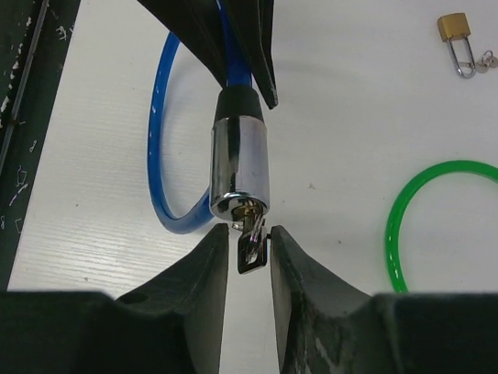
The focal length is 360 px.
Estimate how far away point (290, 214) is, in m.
0.352
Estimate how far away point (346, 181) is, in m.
0.362
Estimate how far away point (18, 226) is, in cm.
33.7
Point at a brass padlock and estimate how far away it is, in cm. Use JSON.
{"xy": [454, 28], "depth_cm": 39.0}
